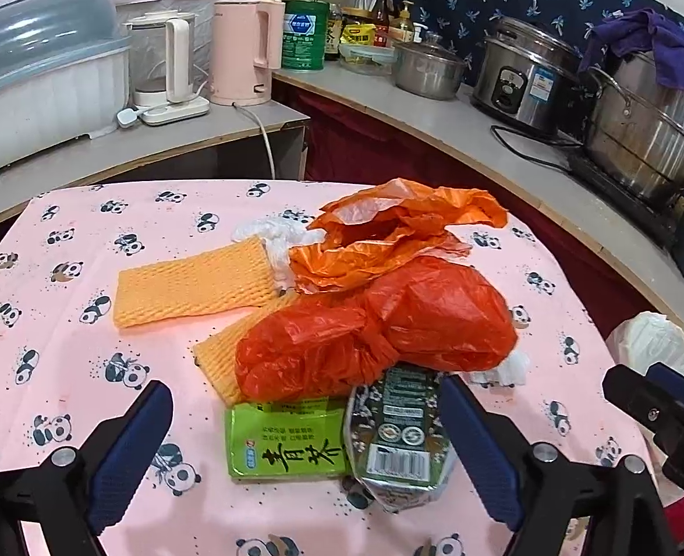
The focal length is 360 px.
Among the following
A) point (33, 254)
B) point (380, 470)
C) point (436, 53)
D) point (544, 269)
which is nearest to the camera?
point (380, 470)

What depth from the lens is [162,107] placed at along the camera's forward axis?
0.58 meters

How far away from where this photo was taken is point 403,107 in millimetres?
650

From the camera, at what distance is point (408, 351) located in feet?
0.59

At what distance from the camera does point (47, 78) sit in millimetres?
359

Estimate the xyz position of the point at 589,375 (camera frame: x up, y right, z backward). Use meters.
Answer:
(-0.092, 0.244, -0.278)

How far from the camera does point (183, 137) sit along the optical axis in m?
0.55

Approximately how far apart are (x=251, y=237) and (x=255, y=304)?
0.231 feet

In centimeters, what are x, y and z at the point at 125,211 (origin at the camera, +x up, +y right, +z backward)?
(7.6, -24.3, -34.7)

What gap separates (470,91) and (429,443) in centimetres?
106.0

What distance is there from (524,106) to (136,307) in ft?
2.72

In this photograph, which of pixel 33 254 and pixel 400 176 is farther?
pixel 400 176

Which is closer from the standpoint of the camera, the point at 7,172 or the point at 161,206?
the point at 161,206

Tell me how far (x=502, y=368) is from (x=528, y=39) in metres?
0.76

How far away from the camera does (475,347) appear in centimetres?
17.2

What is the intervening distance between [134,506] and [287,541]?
0.09 metres

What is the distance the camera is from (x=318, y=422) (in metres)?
0.20

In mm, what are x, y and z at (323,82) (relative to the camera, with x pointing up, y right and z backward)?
(431, -30, -709)

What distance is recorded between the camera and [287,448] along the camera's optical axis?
0.606 ft

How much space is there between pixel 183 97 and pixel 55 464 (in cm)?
69.9

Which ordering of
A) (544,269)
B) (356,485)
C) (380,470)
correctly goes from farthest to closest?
1. (544,269)
2. (356,485)
3. (380,470)

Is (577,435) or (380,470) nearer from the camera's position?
(380,470)

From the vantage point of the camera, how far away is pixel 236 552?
0.15 metres
